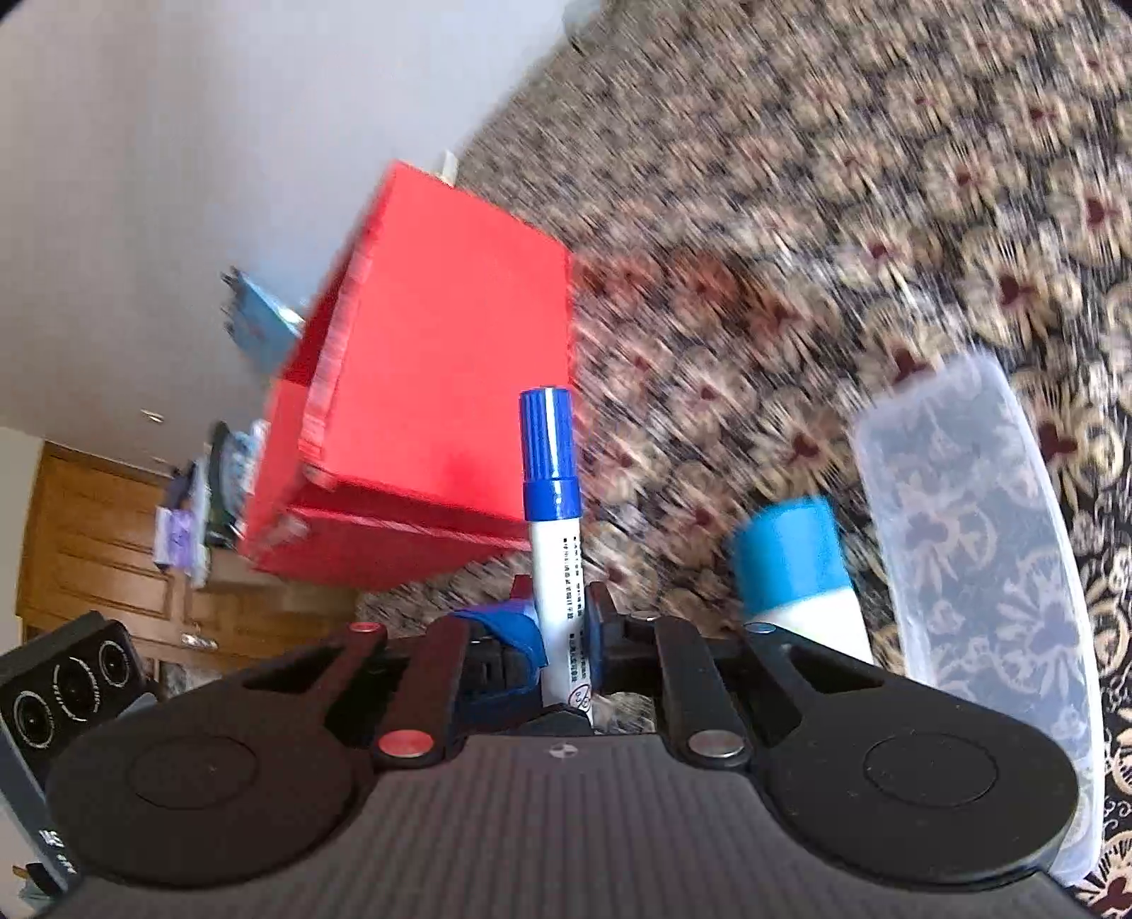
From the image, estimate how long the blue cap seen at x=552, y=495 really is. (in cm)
3.2 cm
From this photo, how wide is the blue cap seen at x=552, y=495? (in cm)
1.2 cm
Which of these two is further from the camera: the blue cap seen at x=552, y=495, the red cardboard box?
the red cardboard box
